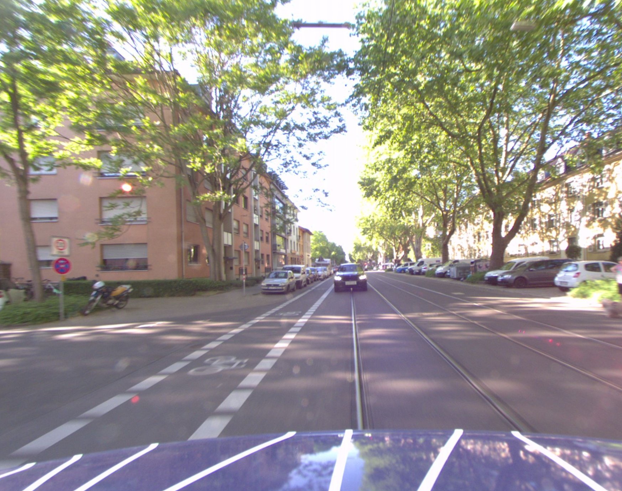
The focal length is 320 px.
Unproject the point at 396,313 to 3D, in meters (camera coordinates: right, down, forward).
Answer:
(2.93, 2.28, 10.52)

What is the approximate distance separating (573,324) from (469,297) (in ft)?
21.8

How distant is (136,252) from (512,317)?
2094cm

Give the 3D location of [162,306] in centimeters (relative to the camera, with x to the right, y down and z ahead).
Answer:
(-649, 279, 1529)

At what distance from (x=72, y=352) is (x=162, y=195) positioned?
50.1 feet

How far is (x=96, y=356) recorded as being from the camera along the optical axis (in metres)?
6.98

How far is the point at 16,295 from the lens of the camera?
14878mm

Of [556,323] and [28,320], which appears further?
[28,320]

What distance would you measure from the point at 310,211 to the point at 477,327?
1980 centimetres

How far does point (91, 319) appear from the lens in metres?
13.0

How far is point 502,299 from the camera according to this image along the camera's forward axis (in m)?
12.7

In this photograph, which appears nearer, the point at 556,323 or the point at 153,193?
the point at 556,323

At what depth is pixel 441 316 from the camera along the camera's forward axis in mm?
9203

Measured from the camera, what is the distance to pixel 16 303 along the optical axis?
15.0 metres

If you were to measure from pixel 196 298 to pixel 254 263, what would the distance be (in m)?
18.3

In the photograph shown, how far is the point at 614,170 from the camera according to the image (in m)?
25.2

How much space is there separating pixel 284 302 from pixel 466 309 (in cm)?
876

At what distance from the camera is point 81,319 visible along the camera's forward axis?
41.8 ft

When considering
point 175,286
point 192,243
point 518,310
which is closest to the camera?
point 518,310

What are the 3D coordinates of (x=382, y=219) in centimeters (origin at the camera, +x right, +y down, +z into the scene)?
(1309, -453, 5745)

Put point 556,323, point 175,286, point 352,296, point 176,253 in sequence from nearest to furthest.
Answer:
point 556,323, point 352,296, point 175,286, point 176,253

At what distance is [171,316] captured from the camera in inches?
489

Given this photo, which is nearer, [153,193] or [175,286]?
[175,286]
